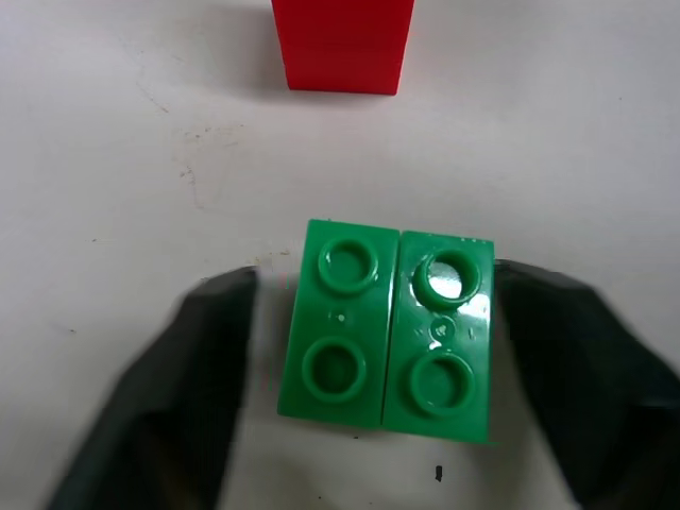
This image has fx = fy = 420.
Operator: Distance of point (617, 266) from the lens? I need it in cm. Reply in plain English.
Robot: Point (617, 266) lies at roughly 10.4 cm from the camera.
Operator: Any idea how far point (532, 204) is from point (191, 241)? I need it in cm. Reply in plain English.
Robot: In the real scene, point (532, 204) and point (191, 241) are separated by 9.0 cm, point to point.
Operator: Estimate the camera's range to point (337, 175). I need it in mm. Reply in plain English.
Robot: The distance from the camera to point (337, 175) is 114 mm.
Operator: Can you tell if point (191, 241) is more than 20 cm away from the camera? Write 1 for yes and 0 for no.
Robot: 0
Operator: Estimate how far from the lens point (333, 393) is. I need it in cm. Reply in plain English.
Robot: The camera sees point (333, 393) at a depth of 7.5 cm.
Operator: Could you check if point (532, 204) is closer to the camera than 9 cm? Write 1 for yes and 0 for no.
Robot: 0
